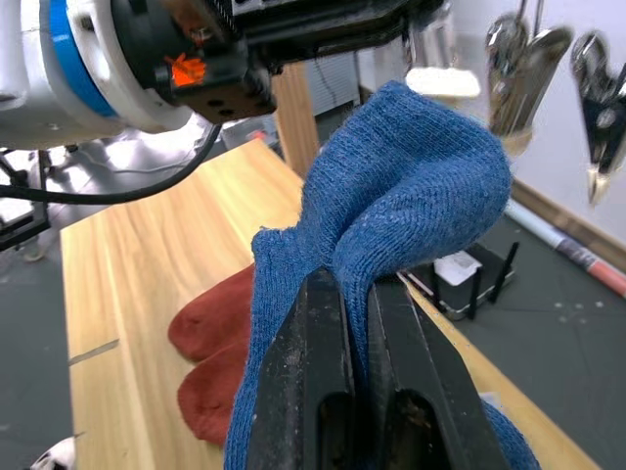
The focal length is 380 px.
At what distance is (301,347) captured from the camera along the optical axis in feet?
0.217

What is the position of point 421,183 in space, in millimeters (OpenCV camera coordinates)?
(25, -11, 89)

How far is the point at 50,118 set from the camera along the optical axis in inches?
5.50

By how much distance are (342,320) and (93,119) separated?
0.432 ft

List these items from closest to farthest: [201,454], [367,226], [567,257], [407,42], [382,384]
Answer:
[382,384], [367,226], [407,42], [201,454], [567,257]

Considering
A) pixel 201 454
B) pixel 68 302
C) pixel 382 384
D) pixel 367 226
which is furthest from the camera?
pixel 68 302

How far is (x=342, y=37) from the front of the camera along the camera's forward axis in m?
0.130

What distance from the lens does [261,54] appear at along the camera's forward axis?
0.441ft

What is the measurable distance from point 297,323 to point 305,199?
46 millimetres

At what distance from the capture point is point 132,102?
0.439 ft

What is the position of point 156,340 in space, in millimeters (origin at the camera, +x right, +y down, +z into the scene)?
(-145, 101, 353)

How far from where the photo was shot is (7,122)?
14.1cm

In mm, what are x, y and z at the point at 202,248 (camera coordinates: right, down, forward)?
(-124, 19, 429)

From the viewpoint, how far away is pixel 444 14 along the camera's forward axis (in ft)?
0.393

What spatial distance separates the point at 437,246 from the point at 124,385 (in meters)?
0.330

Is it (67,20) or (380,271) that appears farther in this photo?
(67,20)

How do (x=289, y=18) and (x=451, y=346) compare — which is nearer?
(x=451, y=346)

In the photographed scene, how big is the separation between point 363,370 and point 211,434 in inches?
9.97

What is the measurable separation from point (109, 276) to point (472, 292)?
0.798 meters

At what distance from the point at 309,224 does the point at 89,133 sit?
0.106 m

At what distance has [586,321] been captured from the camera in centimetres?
93.2

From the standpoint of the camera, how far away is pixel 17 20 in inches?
5.03

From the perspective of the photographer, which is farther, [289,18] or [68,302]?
[68,302]
